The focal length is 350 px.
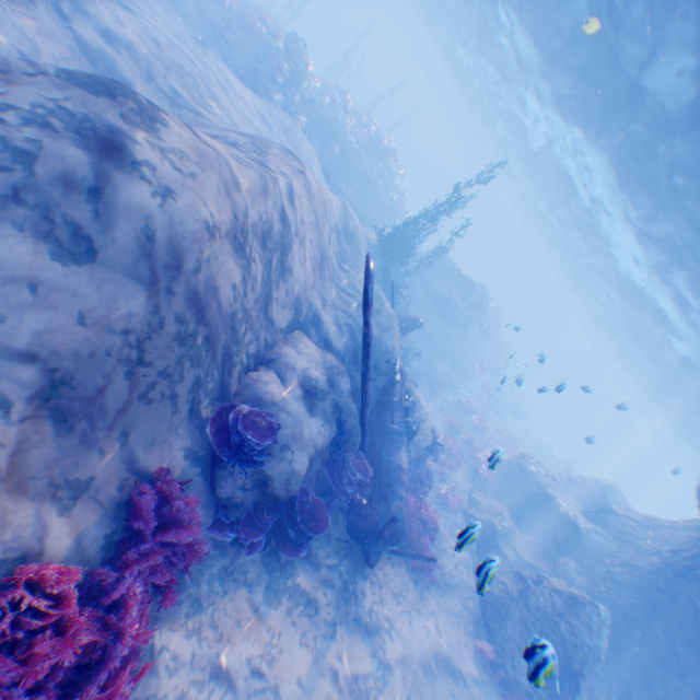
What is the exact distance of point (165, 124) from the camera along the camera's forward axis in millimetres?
4520

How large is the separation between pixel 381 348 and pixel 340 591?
7.08 m

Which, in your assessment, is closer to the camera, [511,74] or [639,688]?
[639,688]

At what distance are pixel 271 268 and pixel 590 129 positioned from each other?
18722 mm

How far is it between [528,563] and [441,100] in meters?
63.6

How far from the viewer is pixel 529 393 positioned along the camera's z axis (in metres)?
74.1

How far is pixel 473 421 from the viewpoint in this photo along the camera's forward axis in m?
24.4

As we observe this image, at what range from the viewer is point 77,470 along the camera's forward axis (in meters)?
3.98

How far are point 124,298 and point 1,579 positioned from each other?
2.89 meters

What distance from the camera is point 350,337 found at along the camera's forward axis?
11031 millimetres

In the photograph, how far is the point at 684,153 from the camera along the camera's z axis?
1190 cm

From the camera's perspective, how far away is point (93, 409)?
405 centimetres

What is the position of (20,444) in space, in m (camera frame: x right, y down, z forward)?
(-3.24, 0.93, 3.43)

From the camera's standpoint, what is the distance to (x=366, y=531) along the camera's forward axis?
9.12 metres

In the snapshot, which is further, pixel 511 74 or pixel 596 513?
pixel 511 74

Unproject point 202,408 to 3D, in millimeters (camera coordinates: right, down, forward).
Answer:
(-2522, 1003, 6000)

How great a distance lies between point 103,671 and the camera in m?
3.52

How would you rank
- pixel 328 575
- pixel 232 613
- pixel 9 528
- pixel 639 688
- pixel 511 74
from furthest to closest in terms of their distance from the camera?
pixel 511 74 → pixel 639 688 → pixel 328 575 → pixel 232 613 → pixel 9 528

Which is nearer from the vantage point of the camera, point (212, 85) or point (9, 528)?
point (9, 528)

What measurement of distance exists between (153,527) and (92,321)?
8.91ft

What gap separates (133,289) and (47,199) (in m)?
1.12

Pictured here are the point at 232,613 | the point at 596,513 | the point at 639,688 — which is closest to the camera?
the point at 232,613

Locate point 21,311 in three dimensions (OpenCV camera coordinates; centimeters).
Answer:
(-314, -37, 334)
